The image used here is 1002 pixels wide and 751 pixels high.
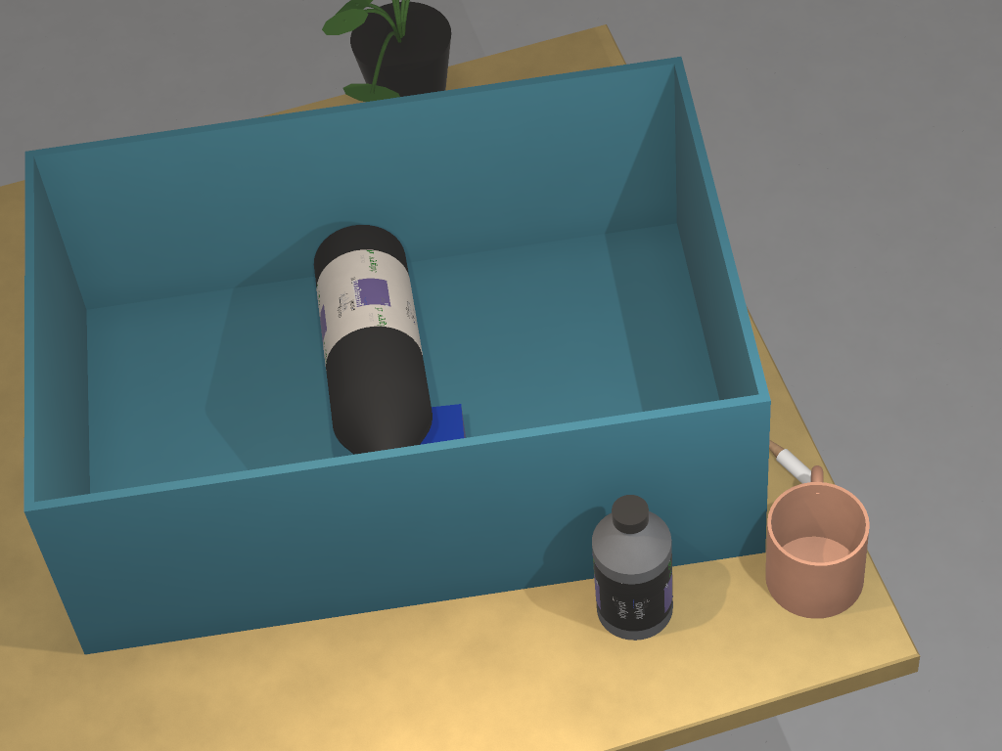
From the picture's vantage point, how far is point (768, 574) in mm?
1921

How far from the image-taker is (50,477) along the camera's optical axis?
1.867 meters

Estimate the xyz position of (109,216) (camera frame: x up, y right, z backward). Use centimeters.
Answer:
(14.8, -36.6, -209.1)

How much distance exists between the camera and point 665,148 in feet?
6.944

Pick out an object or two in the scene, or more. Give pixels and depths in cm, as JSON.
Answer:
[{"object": "bottle", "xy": [633, 570], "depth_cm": 183.5}]

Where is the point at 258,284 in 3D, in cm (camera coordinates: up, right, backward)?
(8.9, -23.7, -219.2)

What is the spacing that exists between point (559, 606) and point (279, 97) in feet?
5.515

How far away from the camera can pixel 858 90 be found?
3.371 meters

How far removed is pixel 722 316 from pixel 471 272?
12.74 inches

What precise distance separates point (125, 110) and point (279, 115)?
58.69 inches

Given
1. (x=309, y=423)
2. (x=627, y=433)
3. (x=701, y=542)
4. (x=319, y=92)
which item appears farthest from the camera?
(x=319, y=92)

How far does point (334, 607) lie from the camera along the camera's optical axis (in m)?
1.942

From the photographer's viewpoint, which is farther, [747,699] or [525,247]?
[525,247]

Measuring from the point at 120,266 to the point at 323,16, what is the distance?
148.8 cm

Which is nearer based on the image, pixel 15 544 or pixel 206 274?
pixel 15 544

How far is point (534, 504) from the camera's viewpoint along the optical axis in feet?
6.099

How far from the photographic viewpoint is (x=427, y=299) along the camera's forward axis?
7.103ft

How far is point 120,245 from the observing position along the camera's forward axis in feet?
6.969
